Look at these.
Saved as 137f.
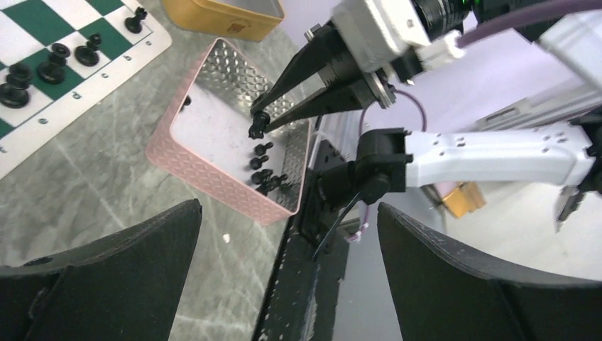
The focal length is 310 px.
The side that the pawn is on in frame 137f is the left.
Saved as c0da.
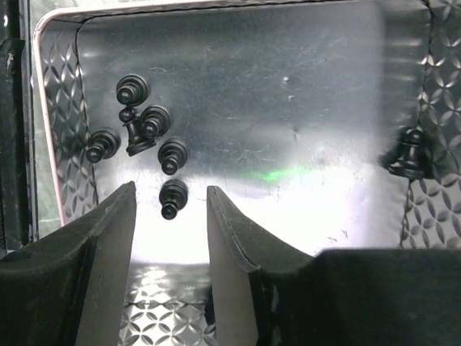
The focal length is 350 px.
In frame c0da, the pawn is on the right.
